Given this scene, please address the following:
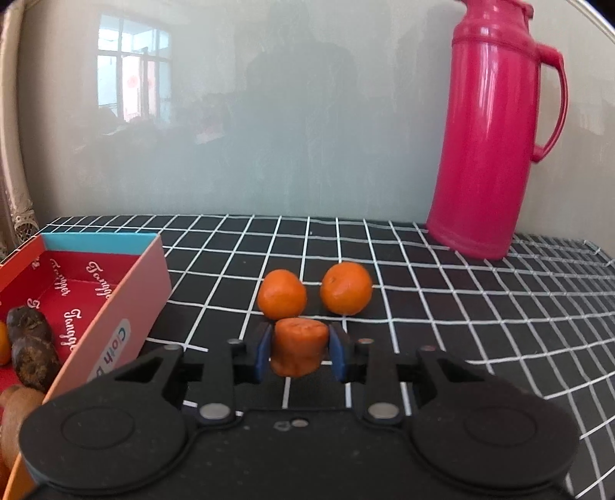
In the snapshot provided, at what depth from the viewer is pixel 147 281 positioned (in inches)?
7.76

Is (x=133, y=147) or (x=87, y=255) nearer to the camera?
(x=87, y=255)

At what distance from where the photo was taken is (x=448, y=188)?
13.01 inches

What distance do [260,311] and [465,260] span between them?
255mm

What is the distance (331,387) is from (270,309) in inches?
2.81

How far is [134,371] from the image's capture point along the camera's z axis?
0.229 ft

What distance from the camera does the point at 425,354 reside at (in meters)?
0.081

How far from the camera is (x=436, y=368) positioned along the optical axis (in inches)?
2.84

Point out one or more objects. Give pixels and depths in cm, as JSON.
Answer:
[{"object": "tall pink thermos", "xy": [496, 127], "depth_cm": 25.0}, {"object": "small orange tangerine", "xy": [282, 295], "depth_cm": 20.6}, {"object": "red cardboard box", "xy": [130, 284], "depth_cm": 17.0}]

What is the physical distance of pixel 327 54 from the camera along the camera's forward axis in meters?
0.316

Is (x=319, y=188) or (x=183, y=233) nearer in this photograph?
(x=183, y=233)

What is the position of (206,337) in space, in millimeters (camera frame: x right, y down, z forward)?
(-72, 58, 205)

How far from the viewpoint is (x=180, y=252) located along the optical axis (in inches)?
12.22

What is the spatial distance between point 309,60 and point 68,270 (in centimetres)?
40.0

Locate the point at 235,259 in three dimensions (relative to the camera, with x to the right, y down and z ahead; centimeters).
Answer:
(-7.0, -0.3, 30.4)

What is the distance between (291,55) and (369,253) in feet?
0.946

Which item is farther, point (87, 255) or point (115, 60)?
point (115, 60)

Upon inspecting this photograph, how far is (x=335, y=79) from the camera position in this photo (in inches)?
13.14
